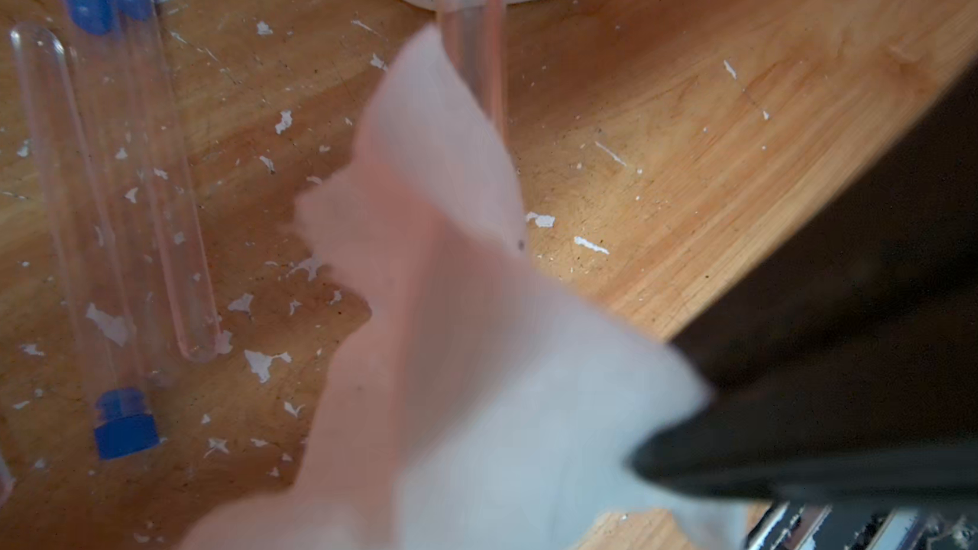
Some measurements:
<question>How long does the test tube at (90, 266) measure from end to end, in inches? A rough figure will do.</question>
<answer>I make the test tube at (90, 266) about 7 inches.</answer>
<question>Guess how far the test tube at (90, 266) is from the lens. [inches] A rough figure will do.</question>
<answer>Roughly 6 inches.</answer>
